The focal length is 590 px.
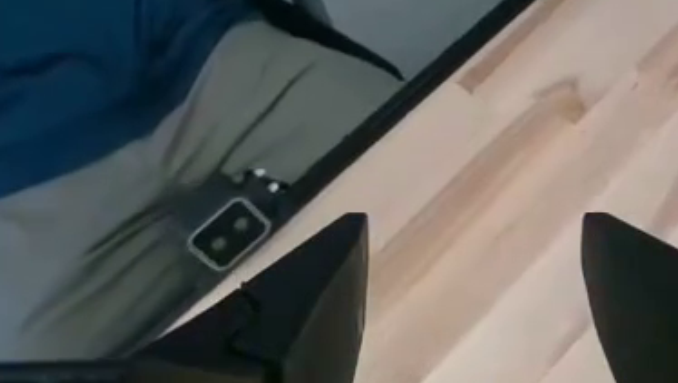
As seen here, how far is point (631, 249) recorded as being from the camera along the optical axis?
82 millimetres

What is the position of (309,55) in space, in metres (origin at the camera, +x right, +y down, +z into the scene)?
(-0.034, -0.165, 0.717)

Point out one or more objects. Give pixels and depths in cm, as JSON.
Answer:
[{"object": "person", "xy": [75, 57], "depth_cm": 70.5}]

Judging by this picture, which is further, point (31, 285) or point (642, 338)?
point (31, 285)

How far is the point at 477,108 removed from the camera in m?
0.406

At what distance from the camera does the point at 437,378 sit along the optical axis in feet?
1.085

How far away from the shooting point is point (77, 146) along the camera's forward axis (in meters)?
0.720

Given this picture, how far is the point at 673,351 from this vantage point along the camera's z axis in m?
0.070

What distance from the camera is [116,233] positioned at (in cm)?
69.0

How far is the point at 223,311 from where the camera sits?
0.240 feet

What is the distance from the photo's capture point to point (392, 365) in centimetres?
34.3

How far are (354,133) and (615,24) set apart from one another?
0.684ft

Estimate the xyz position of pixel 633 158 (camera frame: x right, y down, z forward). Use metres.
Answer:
(0.186, -0.020, 0.348)

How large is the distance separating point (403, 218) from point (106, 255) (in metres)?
0.416

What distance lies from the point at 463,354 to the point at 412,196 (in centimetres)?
10.8

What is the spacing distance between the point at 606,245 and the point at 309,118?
0.599 m

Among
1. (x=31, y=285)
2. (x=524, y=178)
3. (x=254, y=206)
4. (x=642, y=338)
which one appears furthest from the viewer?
(x=31, y=285)

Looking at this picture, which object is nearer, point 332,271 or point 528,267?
point 332,271
